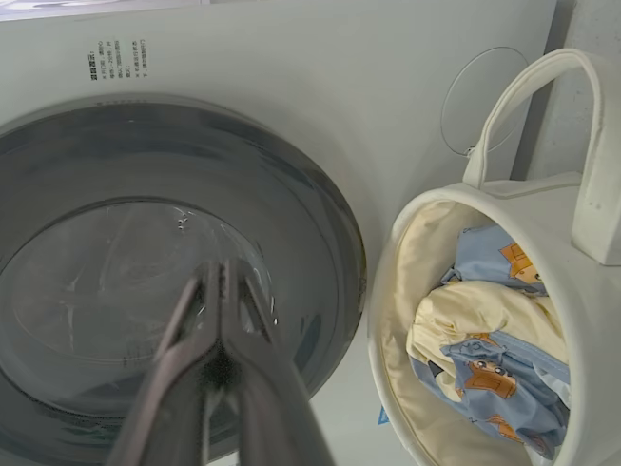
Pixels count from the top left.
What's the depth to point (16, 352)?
Approximately 46 cm
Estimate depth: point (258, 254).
Approximately 50 cm
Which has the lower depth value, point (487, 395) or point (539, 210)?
Point (539, 210)
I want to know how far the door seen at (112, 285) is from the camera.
Approximately 48 cm
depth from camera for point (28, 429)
Approximately 48 cm
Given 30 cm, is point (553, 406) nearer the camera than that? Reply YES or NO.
NO
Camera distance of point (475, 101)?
Approximately 49 cm
